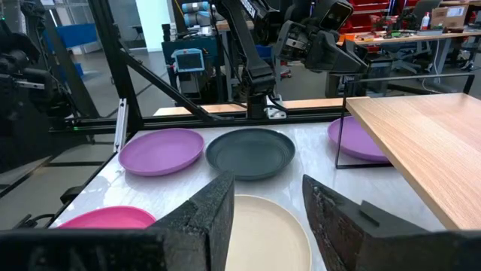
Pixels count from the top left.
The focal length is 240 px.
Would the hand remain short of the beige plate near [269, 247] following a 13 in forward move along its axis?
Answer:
No.
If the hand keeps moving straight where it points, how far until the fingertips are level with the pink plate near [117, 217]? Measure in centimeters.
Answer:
Approx. 22.8 cm.
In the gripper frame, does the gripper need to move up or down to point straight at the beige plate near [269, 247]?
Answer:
It's down.
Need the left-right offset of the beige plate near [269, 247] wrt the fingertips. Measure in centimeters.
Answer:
Estimate: 2.9 cm right.
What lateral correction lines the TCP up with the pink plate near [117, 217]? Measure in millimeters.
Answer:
Estimate: 213 mm left.
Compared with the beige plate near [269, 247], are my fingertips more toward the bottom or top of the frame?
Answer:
The fingertips are nearer the top of the frame than the beige plate near [269, 247].
